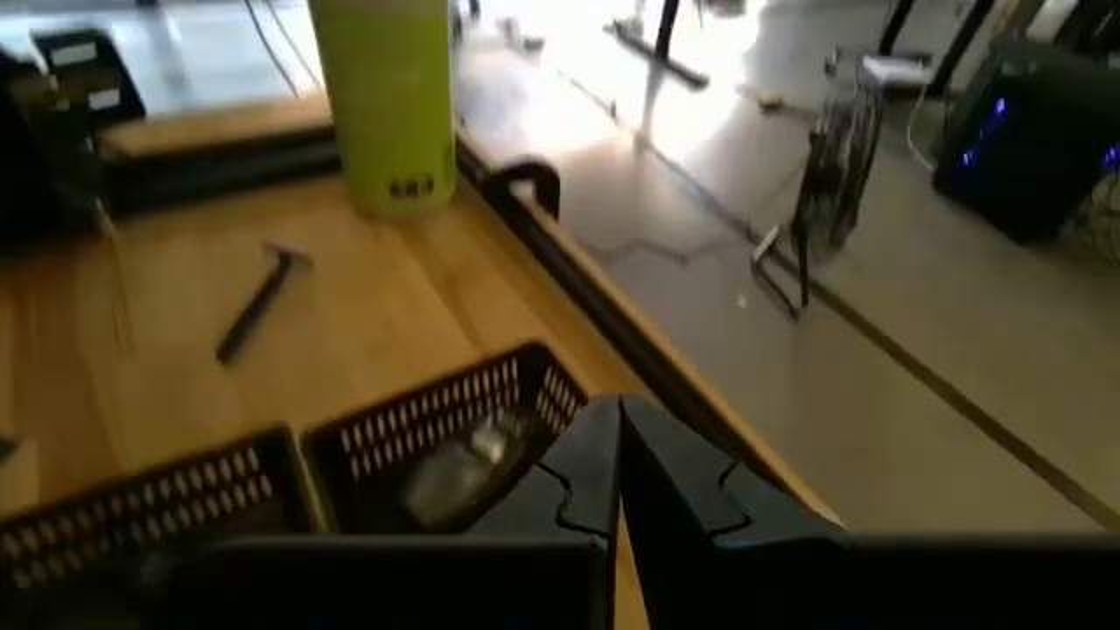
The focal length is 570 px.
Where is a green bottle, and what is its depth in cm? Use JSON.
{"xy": [382, 37], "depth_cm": 40.9}
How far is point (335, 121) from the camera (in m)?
0.474
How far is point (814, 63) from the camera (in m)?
3.306
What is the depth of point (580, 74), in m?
2.867
